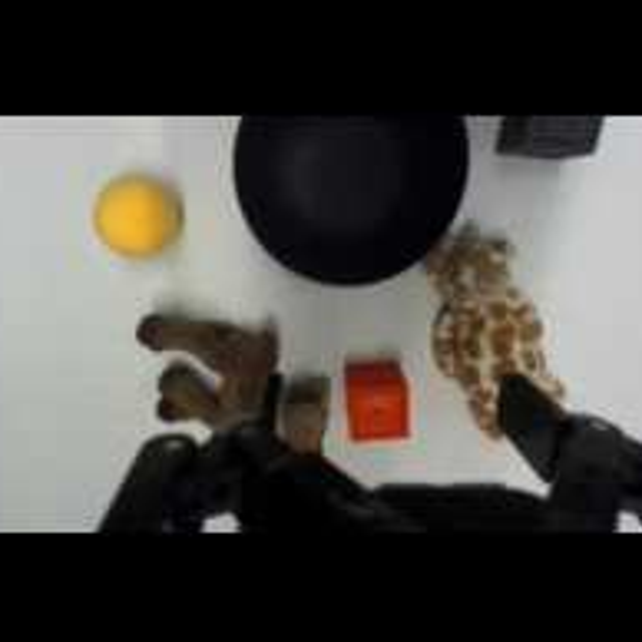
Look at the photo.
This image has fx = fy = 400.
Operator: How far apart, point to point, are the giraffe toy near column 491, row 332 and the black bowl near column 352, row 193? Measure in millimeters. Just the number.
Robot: 176
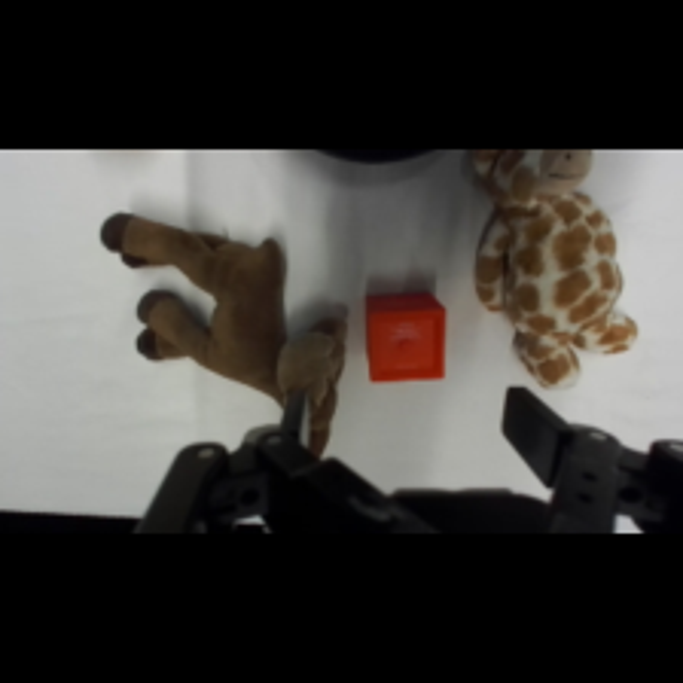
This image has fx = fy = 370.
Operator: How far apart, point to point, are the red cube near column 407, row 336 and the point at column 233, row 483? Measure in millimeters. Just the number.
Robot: 199
